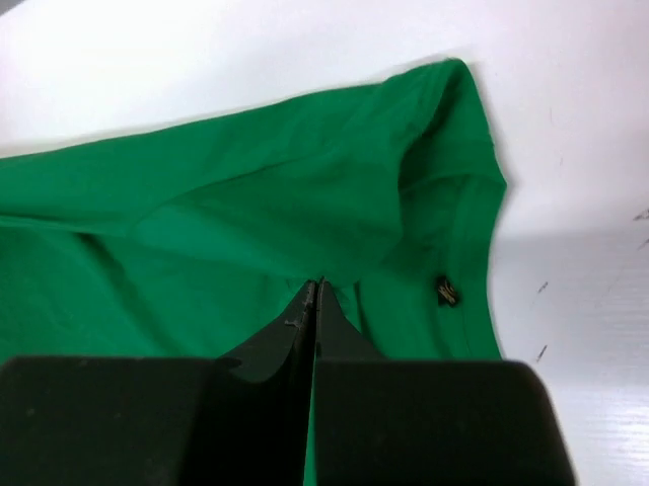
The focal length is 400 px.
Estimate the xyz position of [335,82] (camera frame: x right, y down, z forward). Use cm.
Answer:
(0.1, -10.3, 25.8)

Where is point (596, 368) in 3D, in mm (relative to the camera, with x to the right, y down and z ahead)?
(138, 67, 206)

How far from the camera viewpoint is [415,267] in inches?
9.44

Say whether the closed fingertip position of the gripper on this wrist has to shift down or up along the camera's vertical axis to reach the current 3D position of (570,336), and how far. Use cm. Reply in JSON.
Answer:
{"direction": "down", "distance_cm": 3.3}

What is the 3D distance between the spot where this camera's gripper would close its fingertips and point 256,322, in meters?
0.16

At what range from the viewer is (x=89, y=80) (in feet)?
1.16

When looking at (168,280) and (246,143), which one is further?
(168,280)

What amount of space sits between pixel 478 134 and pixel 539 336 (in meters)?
0.12

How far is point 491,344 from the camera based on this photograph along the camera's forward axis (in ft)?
0.74

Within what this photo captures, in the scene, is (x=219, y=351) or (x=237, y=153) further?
(x=219, y=351)

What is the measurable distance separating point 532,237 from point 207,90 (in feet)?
0.81

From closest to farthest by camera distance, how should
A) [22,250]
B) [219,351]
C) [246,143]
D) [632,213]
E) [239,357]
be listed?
[239,357] < [632,213] < [246,143] < [219,351] < [22,250]

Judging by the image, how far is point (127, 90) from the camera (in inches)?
13.21

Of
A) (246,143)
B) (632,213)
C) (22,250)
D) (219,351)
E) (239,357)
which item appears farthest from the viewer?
(22,250)

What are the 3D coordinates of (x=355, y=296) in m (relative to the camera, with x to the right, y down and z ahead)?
(0.014, 0.036, 0.257)

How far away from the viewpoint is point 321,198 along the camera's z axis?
251 mm

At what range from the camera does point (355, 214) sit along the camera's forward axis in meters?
0.24

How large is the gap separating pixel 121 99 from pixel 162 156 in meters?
0.08

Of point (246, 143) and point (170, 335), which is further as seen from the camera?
point (170, 335)

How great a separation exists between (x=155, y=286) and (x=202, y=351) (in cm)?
6.7

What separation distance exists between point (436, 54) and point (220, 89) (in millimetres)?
159

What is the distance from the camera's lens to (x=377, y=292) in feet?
0.82

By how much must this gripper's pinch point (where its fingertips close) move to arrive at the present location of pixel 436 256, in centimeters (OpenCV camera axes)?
(6.7, -0.9, 8.7)

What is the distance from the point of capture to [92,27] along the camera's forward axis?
350mm

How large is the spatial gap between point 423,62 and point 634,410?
0.721 ft

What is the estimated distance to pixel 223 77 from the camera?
29.4 cm

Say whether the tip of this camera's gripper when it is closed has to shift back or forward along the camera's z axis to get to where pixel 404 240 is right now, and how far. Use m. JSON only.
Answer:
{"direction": "forward", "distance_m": 0.091}
